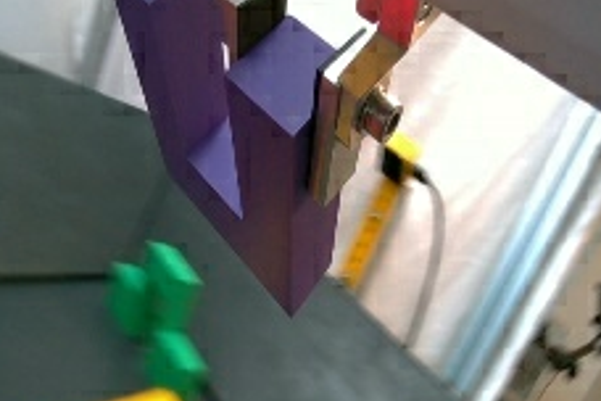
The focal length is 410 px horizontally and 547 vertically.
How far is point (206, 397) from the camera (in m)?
0.51
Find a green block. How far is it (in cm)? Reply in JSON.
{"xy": [175, 362], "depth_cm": 45.3}
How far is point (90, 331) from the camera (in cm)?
48.8
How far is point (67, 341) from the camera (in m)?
0.45
